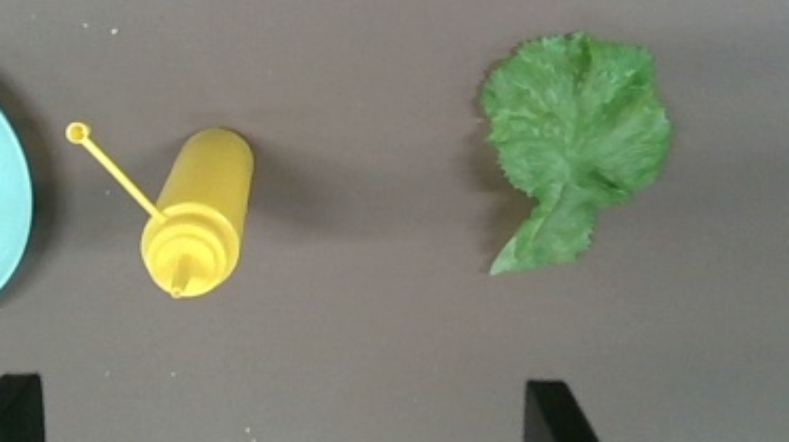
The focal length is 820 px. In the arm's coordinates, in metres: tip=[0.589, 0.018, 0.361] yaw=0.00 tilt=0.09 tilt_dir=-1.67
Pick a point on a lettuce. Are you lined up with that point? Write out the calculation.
Lettuce: at (574, 140)
Going straight down, the gripper lands at: (327, 75)
Error right in the image ≈ 0.154 m
Error up in the image ≈ -0.041 m
Image right, in the arm's axes = (cos(yaw), sin(yaw)) = (cos(0.00), sin(0.00)) = (1.000, 0.000)
Image up, in the arm's axes = (-sin(yaw), cos(yaw)) = (0.000, 1.000)
Move = error right × image right + error up × image up = 0.154 × (1.000, 0.000) + (-0.041) × (0.000, 1.000) = (0.154, -0.041) m
Target = tip + move = (0.589, 0.018) + (0.154, -0.041) = (0.743, -0.023) m
Distance to move = √(0.154² + (-0.041)²) = 0.159 m
Lined up (within 0.02 m)? 0.159 ≥ 0.02, so no
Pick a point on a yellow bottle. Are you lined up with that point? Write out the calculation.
Yellow bottle: at (197, 208)
Going straight down, the gripper lands at: (327, 75)
Error right in the image ≈ -0.061 m
Error up in the image ≈ -0.040 m
Image right, in the arm's axes = (cos(yaw), sin(yaw)) = (cos(0.00), sin(0.00)) = (1.000, 0.000)
Image up, in the arm's axes = (-sin(yaw), cos(yaw)) = (0.000, 1.000)
Move = error right × image right + error up × image up = -0.061 × (1.000, 0.000) + (-0.040) × (0.000, 1.000) = (-0.061, -0.040) m
Target = tip + move = (0.589, 0.018) + (-0.061, -0.040) = (0.528, -0.022) m
Distance to move = √((-0.061)² + (-0.040)²) = 0.073 m
Lined up (within 0.02 m)? 0.073 ≥ 0.02, so no
